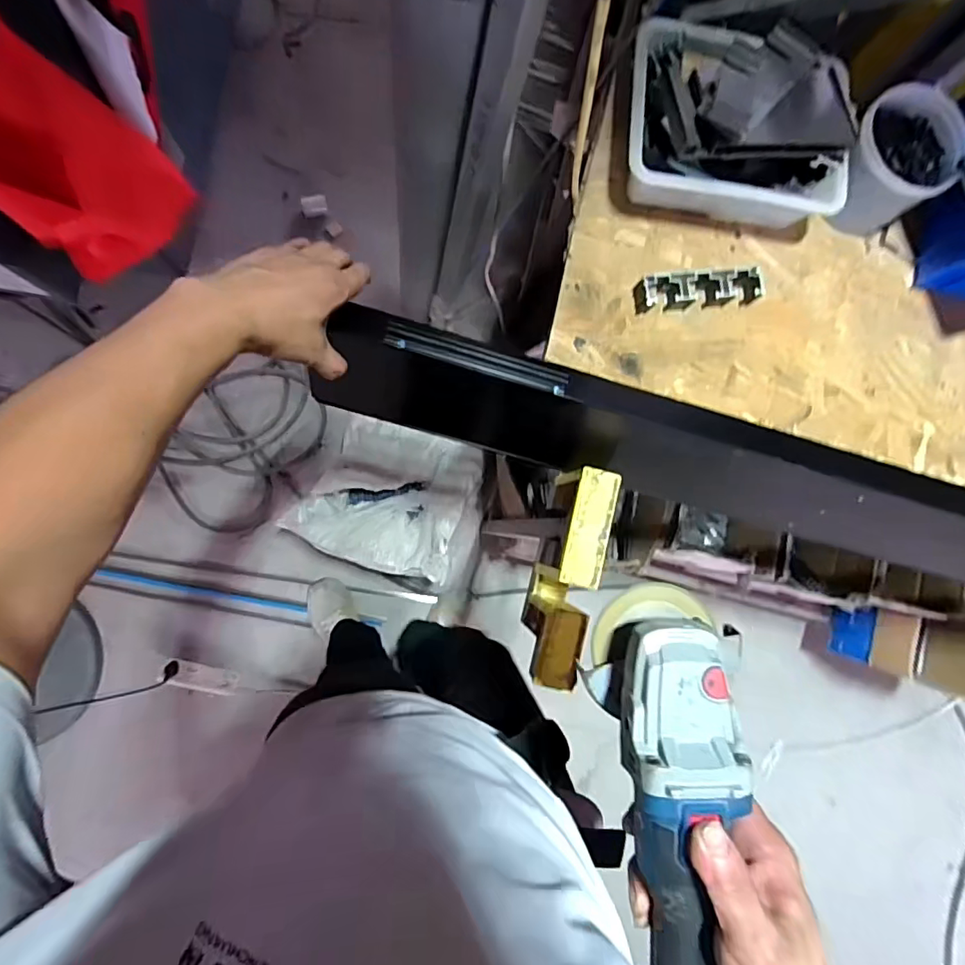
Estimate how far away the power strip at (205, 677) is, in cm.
132.4
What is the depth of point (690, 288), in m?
0.565
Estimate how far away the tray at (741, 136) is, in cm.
55.4
